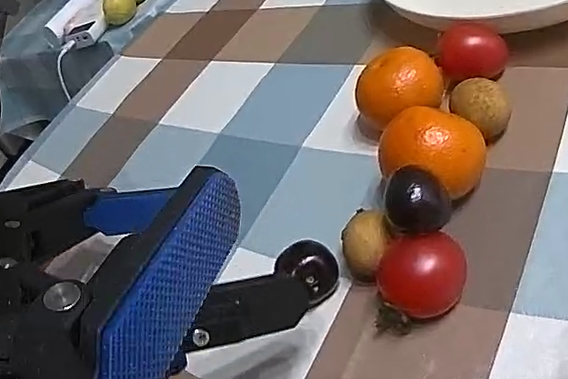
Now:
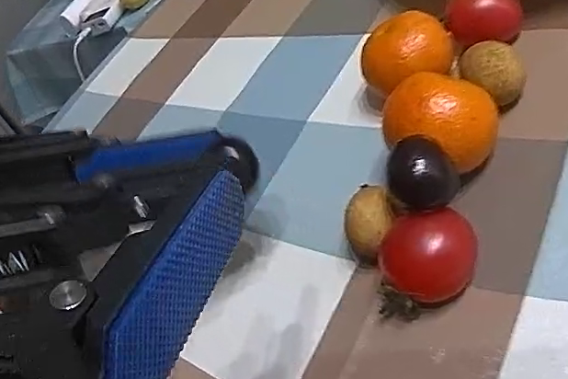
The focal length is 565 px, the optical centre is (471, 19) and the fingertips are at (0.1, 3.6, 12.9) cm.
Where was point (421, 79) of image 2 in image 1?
[416, 113]
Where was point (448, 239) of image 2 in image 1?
[441, 260]
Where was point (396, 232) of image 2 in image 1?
[392, 253]
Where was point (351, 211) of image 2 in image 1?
[349, 233]
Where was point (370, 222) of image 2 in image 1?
[368, 243]
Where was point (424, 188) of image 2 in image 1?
[420, 214]
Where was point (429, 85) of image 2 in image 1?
[424, 118]
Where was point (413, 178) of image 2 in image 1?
[410, 205]
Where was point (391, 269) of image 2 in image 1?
[387, 287]
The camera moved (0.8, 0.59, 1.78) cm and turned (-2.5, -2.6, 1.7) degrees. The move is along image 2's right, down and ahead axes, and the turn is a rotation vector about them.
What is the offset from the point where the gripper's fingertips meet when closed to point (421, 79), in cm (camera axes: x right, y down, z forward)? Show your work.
Match in image 1: (416, 113)
Lens distortion: small
Without the rotation = (416, 113) rotated by (2.5, 2.6, -1.7) degrees = (444, 89)
Shift in x = 444 - 421 = 23 px
Pixels from centre = 444 - 471 = -27 px
Depth = (focal length * move right - pixels from centre * move ahead) / shift = (565 * 0.8 - (-27) * 1.78) / 23 = (452 - (-48.06)) / 23 = 500.06 / 23 = 21.7 cm
Right of the camera = (x - centre x) * depth / focal length = (421 - 471) * 21.7 / 565 = -1.9 cm
Down from the camera = (y - centre y) * depth / focal length = (79 - 19) * 21.7 / 565 = 2.3 cm
From the fingertips = (right, down, depth) - fingertips = (-1.9, 2.3, 21.7) - (0.1, 3.6, 12.9) = (-2.0, -1.3, 8.8) cm
If I closed now, would that point be between the fingertips? no
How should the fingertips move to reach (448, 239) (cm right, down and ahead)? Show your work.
Match in image 1: (441, 260)
Lens distortion: significant, but it mostly cancels in the depth
Without the rotation = (441, 260) rotated by (2.5, 2.6, -1.7) degrees = (474, 232)
Shift in x = 474 - 448 = 26 px
Pixels from centre = 474 - 471 = 3 px
Depth = (focal length * move right - pixels from centre * move ahead) / shift = (565 * 0.8 - 3 * 1.78) / 26 = (452 - 5.34) / 26 = 446.66 / 26 = 17.2 cm
Right of the camera: about -0.7 cm
Down from the camera: about 7.1 cm
From the fingertips = (right, down, depth) - fingertips = (-0.7, 7.1, 17.2) - (0.1, 3.6, 12.9) = (-0.8, 3.5, 4.3) cm
If I closed now, would that point be between the fingertips? no
